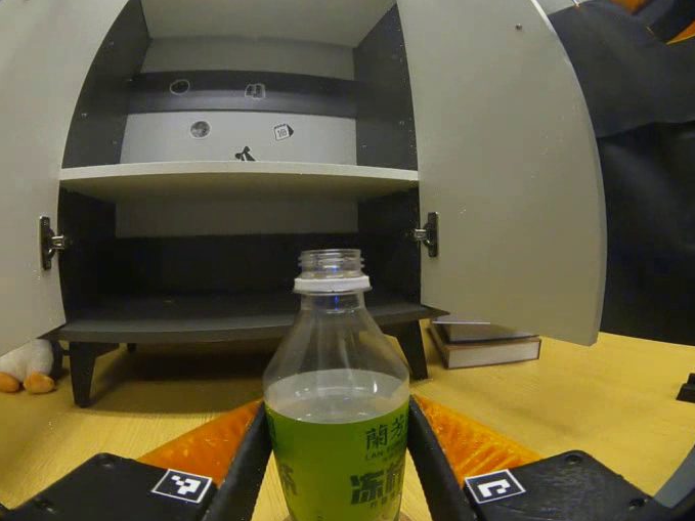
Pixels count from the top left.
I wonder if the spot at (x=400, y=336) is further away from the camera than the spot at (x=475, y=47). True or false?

True

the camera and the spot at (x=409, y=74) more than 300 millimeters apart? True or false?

True

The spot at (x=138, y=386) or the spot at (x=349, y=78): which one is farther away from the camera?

spot at (x=349, y=78)

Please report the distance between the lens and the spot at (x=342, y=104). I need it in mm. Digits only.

634

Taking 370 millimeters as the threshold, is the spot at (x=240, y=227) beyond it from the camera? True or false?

True

